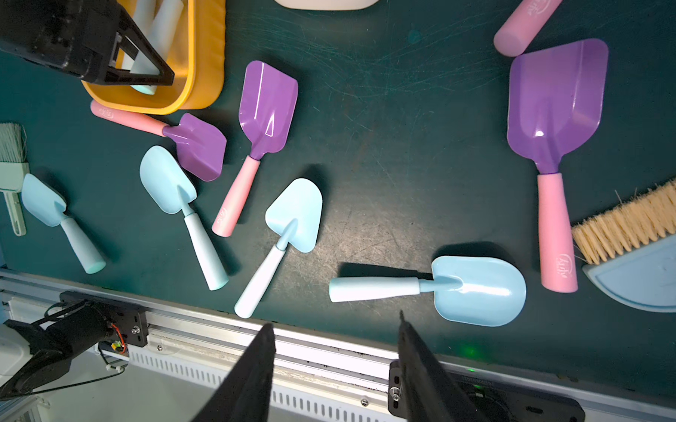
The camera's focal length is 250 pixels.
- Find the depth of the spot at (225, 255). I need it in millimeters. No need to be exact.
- 359 millimetres
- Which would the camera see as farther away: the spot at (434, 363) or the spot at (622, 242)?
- The spot at (622, 242)
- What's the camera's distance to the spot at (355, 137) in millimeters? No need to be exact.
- 278 millimetres
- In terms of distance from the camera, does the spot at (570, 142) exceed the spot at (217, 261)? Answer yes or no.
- No
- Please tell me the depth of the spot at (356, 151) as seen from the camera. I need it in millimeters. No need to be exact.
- 281 millimetres
